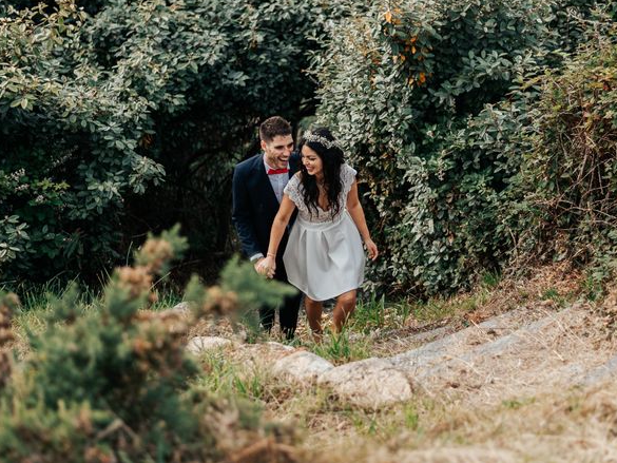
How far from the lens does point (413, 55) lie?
753 centimetres

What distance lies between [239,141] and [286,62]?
179 centimetres

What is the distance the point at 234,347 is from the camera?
5.28 m

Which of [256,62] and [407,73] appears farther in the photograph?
[256,62]

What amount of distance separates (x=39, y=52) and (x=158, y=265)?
18.7 ft

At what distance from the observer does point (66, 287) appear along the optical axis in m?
8.34

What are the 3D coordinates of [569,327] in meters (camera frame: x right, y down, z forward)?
(1.55, 0.57, 5.45)

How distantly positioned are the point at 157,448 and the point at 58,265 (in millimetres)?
5661

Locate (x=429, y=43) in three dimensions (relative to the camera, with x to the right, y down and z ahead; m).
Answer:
(0.99, -1.53, 7.48)

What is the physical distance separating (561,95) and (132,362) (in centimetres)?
440

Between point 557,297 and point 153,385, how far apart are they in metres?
3.85

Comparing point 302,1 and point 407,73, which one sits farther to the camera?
point 302,1

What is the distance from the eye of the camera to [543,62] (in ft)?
26.3

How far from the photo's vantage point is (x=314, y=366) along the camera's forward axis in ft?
15.9

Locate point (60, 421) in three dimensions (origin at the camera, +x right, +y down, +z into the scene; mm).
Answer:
(-776, 595, 2862)

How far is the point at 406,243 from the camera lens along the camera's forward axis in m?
8.03

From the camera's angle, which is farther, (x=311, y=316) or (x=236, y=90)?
(x=236, y=90)

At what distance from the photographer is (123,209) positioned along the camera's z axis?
33.5ft

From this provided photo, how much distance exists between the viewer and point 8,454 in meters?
2.94

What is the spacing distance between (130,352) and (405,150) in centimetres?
509

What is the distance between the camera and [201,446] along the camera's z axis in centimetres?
306
